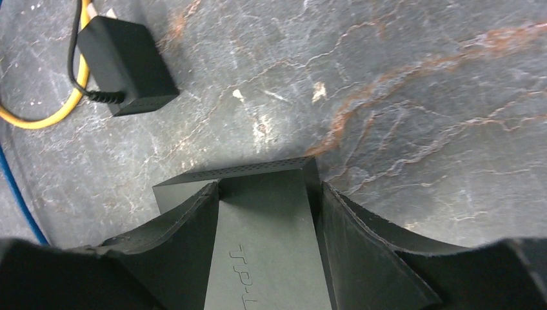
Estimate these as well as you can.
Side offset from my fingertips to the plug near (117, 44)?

left 0.083 m

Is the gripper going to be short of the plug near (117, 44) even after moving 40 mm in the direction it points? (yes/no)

yes

